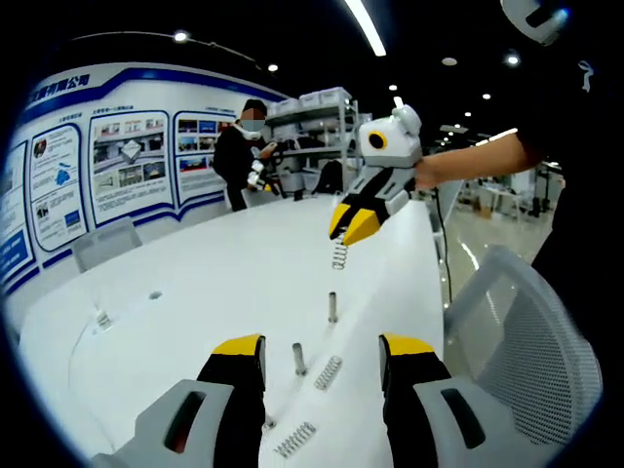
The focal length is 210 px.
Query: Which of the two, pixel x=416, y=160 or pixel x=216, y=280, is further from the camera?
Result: pixel x=216, y=280
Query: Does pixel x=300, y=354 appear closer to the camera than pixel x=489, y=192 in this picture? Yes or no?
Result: yes
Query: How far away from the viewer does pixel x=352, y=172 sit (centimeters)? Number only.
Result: 249.2
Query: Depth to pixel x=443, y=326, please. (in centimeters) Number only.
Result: 29.3
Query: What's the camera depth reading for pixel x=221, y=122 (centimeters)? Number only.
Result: 218.6
